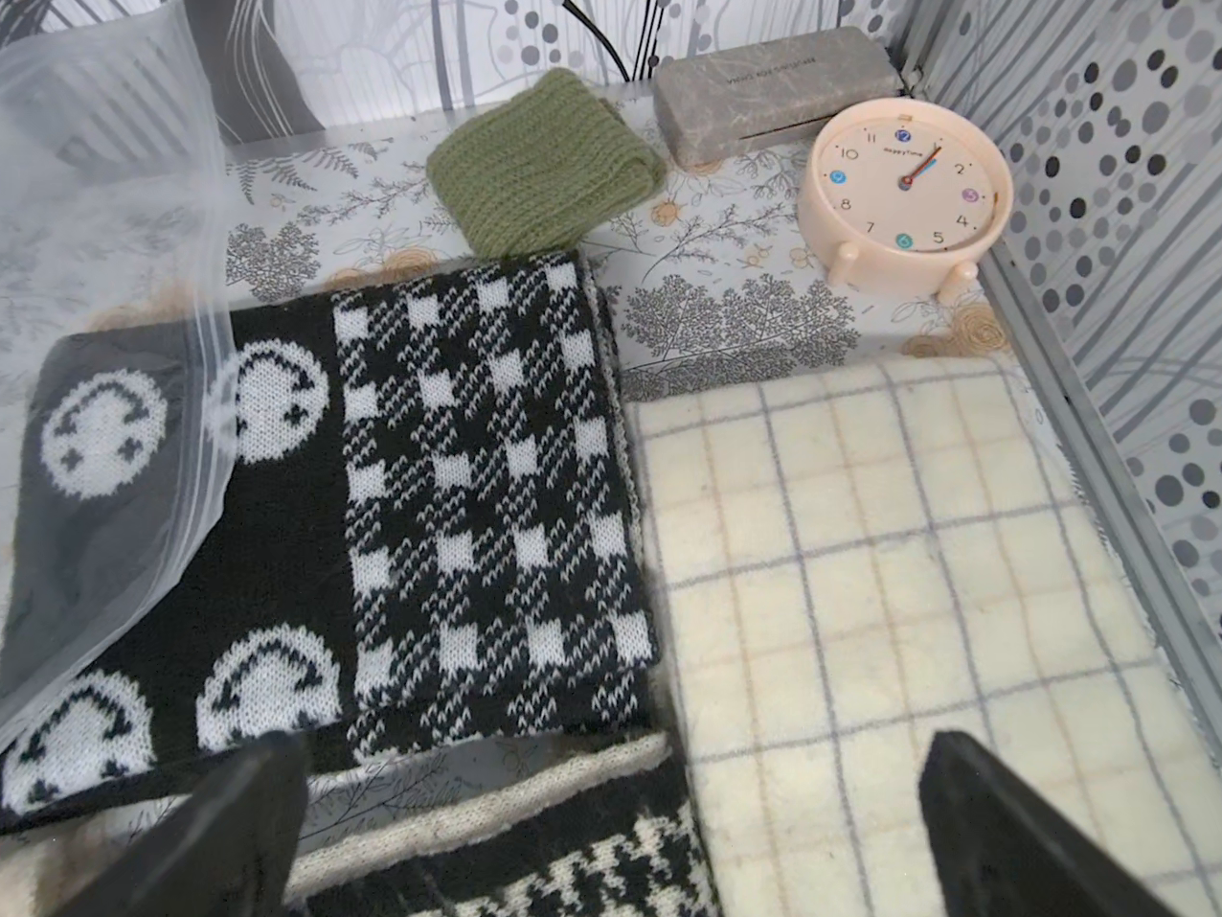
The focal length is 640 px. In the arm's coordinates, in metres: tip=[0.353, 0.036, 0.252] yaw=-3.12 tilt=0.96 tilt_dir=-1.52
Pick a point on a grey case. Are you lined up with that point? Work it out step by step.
Grey case: at (771, 89)
Spot straight below the gripper: (629, 774)
Error right in the picture ≈ 0.096 m
Error up in the picture ≈ 0.383 m
Picture right, in the arm's axes = (cos(yaw), sin(yaw)) = (cos(-3.12), sin(-3.12)) = (-1.000, -0.022)
Picture up, in the arm's axes = (-sin(yaw), cos(yaw)) = (0.022, -1.000)
Move = error right * picture right + error up * picture up = 0.096 * (-1.000, -0.022) + 0.383 * (0.022, -1.000) = (-0.088, -0.385) m
Target = tip + move = (0.353, 0.036) + (-0.088, -0.385) = (0.265, -0.349) m
Length of the move = sqrt((-0.088)^2 + (-0.385)^2) = 0.395 m
Lined up (within 0.02 m)? 0.395 >= 0.02, so no
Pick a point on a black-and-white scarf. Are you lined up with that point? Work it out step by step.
Black-and-white scarf: at (457, 503)
Spot straight below the gripper: (629, 774)
Error right in the picture ≈ -0.086 m
Error up in the picture ≈ 0.108 m
Picture right, in the arm's axes = (cos(yaw), sin(yaw)) = (cos(-3.12), sin(-3.12)) = (-1.000, -0.022)
Picture up, in the arm's axes = (-sin(yaw), cos(yaw)) = (0.022, -1.000)
Move = error right * picture right + error up * picture up = -0.086 * (-1.000, -0.022) + 0.108 * (0.022, -1.000) = (0.088, -0.106) m
Target = tip + move = (0.353, 0.036) + (0.088, -0.106) = (0.441, -0.070) m
Length of the move = sqrt(0.088^2 + (-0.106)^2) = 0.138 m
Lined up (within 0.02 m)? 0.138 >= 0.02, so no
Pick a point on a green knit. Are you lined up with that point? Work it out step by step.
Green knit: at (549, 163)
Spot straight below the gripper: (629, 774)
Error right in the picture ≈ -0.050 m
Error up in the picture ≈ 0.310 m
Picture right, in the arm's axes = (cos(yaw), sin(yaw)) = (cos(-3.12), sin(-3.12)) = (-1.000, -0.022)
Picture up, in the arm's axes = (-sin(yaw), cos(yaw)) = (0.022, -1.000)
Move = error right * picture right + error up * picture up = -0.050 * (-1.000, -0.022) + 0.310 * (0.022, -1.000) = (0.057, -0.309) m
Target = tip + move = (0.353, 0.036) + (0.057, -0.309) = (0.410, -0.273) m
Length of the move = sqrt(0.057^2 + (-0.309)^2) = 0.314 m
Lined up (within 0.02 m)? 0.314 >= 0.02, so no
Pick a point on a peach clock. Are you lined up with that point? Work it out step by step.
Peach clock: at (906, 209)
Spot straight below the gripper: (629, 774)
Error right in the picture ≈ 0.172 m
Error up in the picture ≈ 0.290 m
Picture right, in the arm's axes = (cos(yaw), sin(yaw)) = (cos(-3.12), sin(-3.12)) = (-1.000, -0.022)
Picture up, in the arm's axes = (-sin(yaw), cos(yaw)) = (0.022, -1.000)
Move = error right * picture right + error up * picture up = 0.172 * (-1.000, -0.022) + 0.290 * (0.022, -1.000) = (-0.166, -0.294) m
Target = tip + move = (0.353, 0.036) + (-0.166, -0.294) = (0.187, -0.258) m
Length of the move = sqrt((-0.166)^2 + (-0.294)^2) = 0.338 m
Lined up (within 0.02 m)? 0.338 >= 0.02, so no
